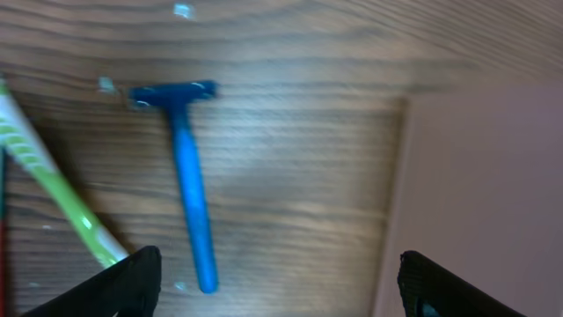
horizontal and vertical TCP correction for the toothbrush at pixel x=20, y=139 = Left: 4.6 inches, then up: 1.0 inches.
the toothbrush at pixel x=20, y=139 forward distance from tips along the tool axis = 1.8 inches.
